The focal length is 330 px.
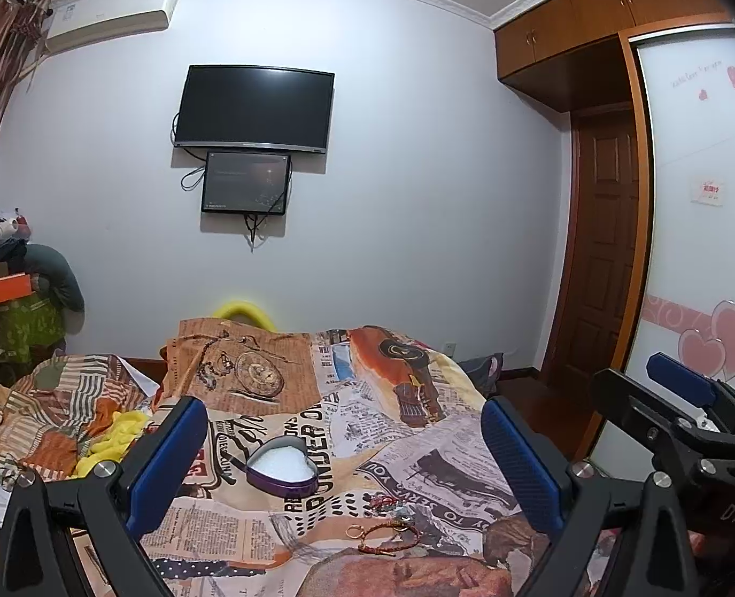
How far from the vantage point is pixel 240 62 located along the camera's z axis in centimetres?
125.1

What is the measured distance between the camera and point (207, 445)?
0.42 meters

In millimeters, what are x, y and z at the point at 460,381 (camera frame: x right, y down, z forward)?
(262, 229, 873)

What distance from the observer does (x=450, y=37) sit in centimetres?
152.4

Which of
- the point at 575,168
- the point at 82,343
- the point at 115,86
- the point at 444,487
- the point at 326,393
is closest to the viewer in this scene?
the point at 444,487

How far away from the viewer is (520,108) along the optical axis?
1.79 m

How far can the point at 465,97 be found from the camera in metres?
1.65

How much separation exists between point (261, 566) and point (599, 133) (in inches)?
101.88

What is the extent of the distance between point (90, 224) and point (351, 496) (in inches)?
67.78

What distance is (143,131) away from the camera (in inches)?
46.56

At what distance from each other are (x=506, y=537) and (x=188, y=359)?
714 mm

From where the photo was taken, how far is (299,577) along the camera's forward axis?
8.52 inches

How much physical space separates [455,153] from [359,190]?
62.7 centimetres

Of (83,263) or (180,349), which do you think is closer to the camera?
(180,349)

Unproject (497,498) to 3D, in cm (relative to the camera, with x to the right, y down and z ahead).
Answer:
(18.0, 26.6, 35.7)

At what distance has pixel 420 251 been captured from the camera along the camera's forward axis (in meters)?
1.78

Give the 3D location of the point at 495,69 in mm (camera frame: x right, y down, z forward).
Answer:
(873, -1508, 1664)

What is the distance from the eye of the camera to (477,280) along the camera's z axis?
194.2cm

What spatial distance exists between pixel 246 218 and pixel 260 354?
884mm

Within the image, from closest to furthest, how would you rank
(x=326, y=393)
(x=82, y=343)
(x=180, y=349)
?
(x=180, y=349)
(x=326, y=393)
(x=82, y=343)

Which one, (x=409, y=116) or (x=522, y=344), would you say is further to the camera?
(x=522, y=344)

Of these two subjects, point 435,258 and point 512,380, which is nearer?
point 435,258

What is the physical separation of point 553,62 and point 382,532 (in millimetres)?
2108
